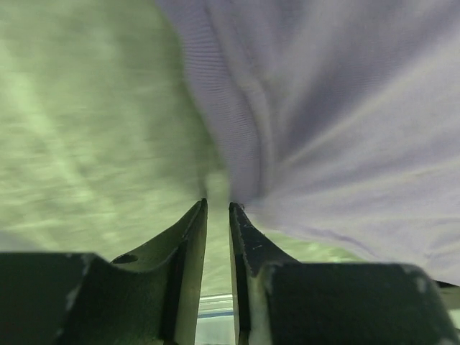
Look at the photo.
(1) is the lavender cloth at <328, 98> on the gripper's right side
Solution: Yes
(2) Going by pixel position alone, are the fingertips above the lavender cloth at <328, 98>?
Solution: No
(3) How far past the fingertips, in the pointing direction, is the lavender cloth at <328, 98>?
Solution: 0.7 cm
